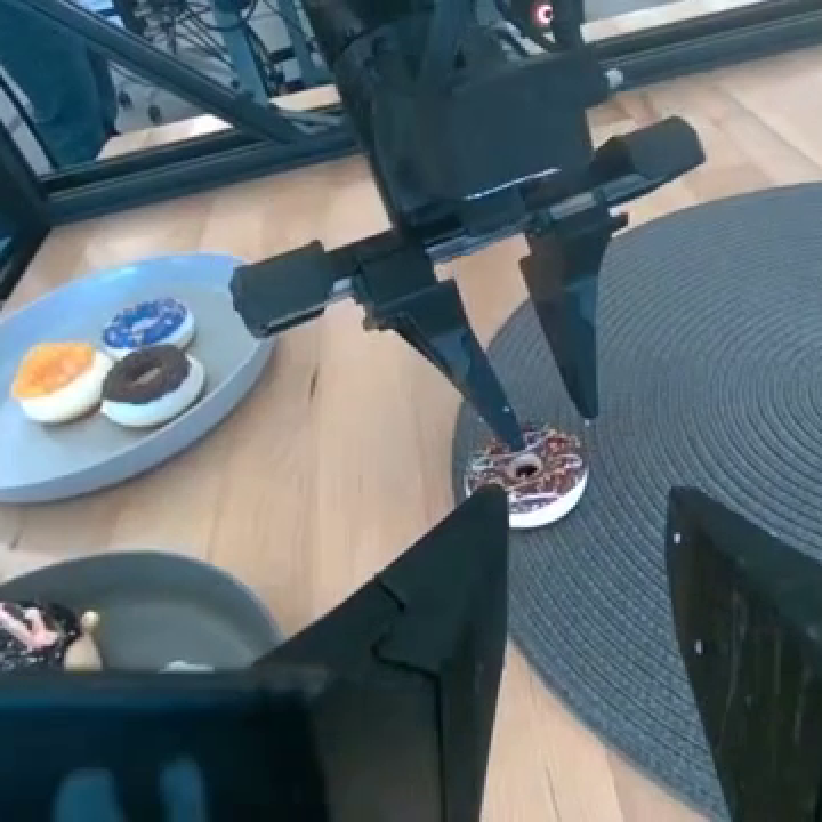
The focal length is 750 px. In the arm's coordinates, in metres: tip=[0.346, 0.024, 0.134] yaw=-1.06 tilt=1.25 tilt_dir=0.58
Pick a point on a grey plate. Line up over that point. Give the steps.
Grey plate: pixel (5, 457)
Spot straight below the gripper: below the picture
Gap right in the picture ~ -0.299 m
Gap up in the picture ~ 0.199 m
Picture right, in the arm's axes = (cos(yaw), sin(yaw)) = (cos(-1.06), sin(-1.06)) = (0.489, -0.872)
Picture up, in the arm's axes = (-sin(yaw), cos(yaw)) = (0.872, 0.489)
Move = gap right * picture right + gap up * picture up = -0.299 * (0.489, -0.872) + 0.199 * (0.872, 0.489) = (0.027, 0.358) m
New position = tip + move = (0.346, 0.024) + (0.027, 0.358) = (0.373, 0.382) m
Distance to move = sqrt(0.027**2 + 0.358**2) = 0.359 m
Lined up before moving (within 0.02 m)? 0.359 >= 0.02, so no
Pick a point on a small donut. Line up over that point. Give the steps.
Small donut: pixel (156, 320)
Spot straight below the gripper: below the picture
Gap right in the picture ~ -0.234 m
Gap up in the picture ~ 0.271 m
Picture right, in the arm's axes = (cos(yaw), sin(yaw)) = (cos(-1.06), sin(-1.06)) = (0.489, -0.872)
Picture up, in the arm's axes = (-sin(yaw), cos(yaw)) = (0.872, 0.489)
Move = gap right * picture right + gap up * picture up = -0.234 * (0.489, -0.872) + 0.271 * (0.872, 0.489) = (0.122, 0.337) m
New position = tip + move = (0.346, 0.024) + (0.122, 0.337) = (0.468, 0.361) m
Distance to move = sqrt(0.122**2 + 0.337**2) = 0.358 m
Lined up before moving (within 0.02 m)? 0.358 >= 0.02, so no
